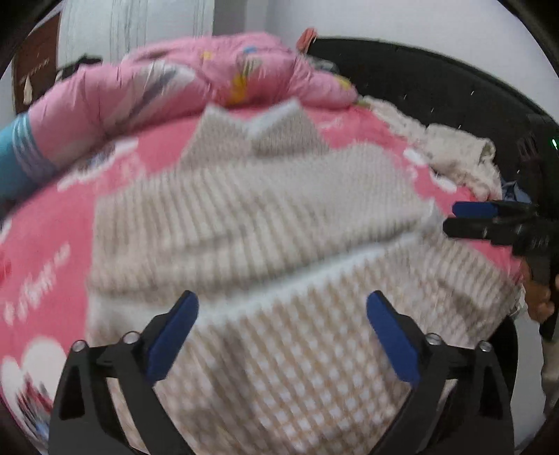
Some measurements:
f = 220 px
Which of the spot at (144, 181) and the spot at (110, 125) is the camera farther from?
That's the spot at (110, 125).

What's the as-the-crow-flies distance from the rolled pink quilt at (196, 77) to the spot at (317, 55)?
I'd say 110.9 cm.

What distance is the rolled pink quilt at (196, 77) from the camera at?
The rolled pink quilt at (196, 77) sits about 47.8 cm away.

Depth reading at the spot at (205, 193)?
About 19.7 cm.

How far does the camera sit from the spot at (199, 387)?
The camera is 10.4 cm from the spot at (199, 387).

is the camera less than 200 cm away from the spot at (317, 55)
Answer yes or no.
Yes

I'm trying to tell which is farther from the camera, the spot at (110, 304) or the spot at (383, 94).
It would be the spot at (383, 94).

